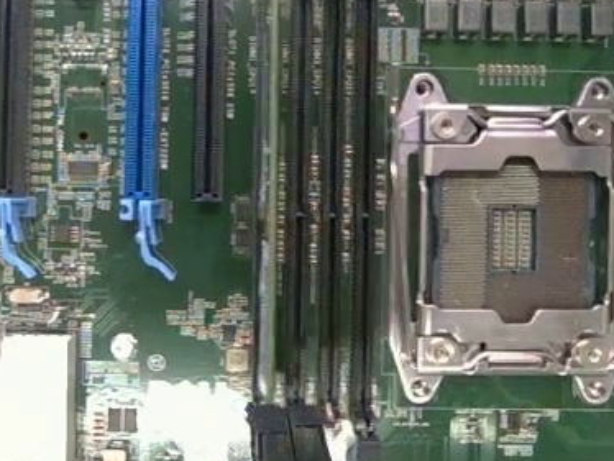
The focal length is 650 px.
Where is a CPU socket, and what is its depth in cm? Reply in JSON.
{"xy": [513, 253], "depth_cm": 20.1}
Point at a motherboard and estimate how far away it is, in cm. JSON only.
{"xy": [352, 104], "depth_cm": 20.2}
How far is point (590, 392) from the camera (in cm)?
20.3
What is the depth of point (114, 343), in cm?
20.1
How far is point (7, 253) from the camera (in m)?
0.188
